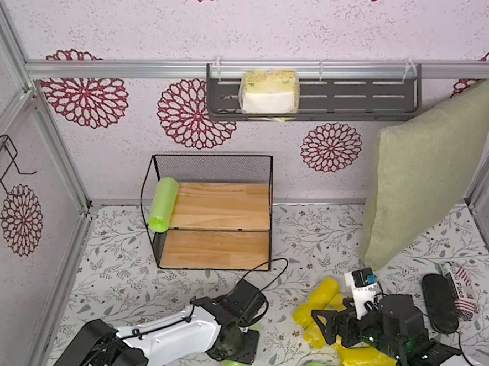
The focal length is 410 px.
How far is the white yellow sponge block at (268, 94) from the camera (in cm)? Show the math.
Edge pixels: (268, 68), (268, 120)
Real span ≈ 11.5 cm
Span in the image = 120 - 68 = 52 px
Depth = focal length × real span / span in the image = 410 × 11.5 / 52 = 90.7 cm
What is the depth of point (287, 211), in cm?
122.1
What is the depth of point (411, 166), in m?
0.858
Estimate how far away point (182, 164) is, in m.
1.179
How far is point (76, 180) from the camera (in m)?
1.190
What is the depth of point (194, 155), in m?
1.169
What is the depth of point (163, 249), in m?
1.104
